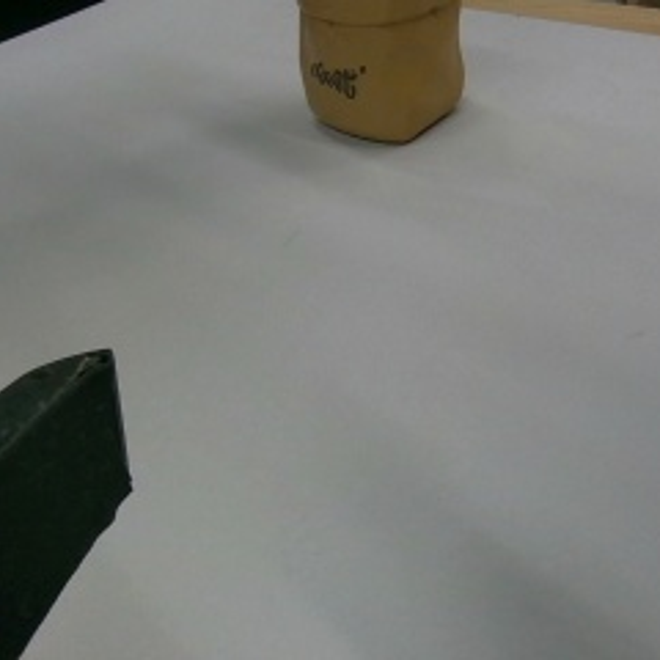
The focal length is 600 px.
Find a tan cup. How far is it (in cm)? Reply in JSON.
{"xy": [383, 67], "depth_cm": 27.1}
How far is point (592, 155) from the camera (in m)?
0.267
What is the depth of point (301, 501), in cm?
16.6
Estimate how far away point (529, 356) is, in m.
0.191
